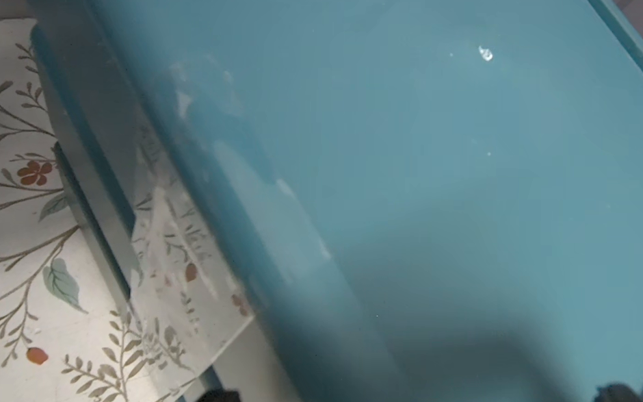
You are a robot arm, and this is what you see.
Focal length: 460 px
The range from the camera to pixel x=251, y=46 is 4.1 in.
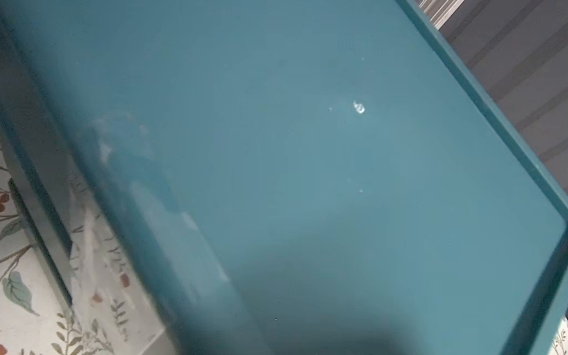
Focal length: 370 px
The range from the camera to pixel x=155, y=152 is 3.4 in.
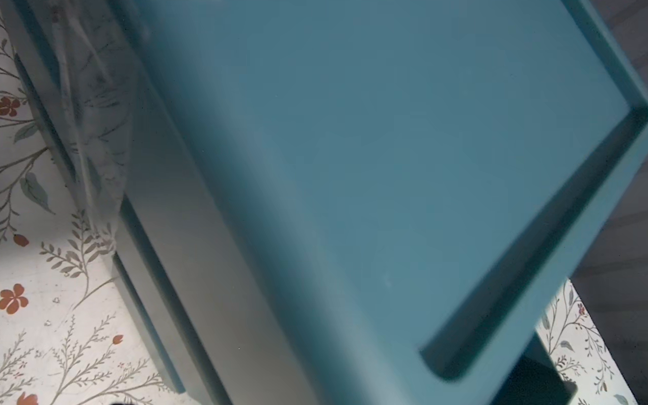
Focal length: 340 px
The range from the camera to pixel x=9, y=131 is 8.3 in.
